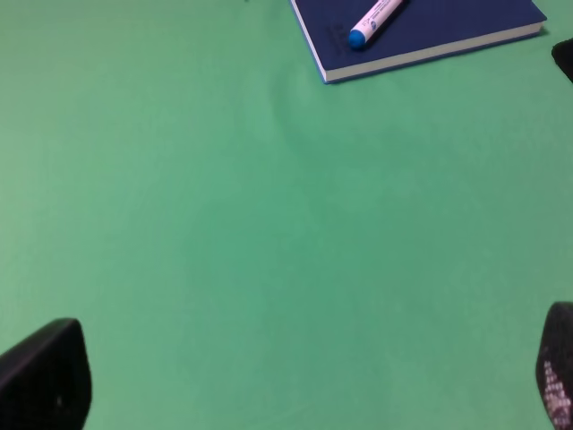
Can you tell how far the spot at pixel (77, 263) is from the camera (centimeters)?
39.8 centimeters
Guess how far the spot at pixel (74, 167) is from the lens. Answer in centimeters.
44.4 centimeters
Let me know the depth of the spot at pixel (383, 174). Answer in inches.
17.1 inches
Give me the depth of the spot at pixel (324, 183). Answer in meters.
0.430 meters
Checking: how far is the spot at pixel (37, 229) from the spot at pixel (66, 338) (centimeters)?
33.9 centimeters
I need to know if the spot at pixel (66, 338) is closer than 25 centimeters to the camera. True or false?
True
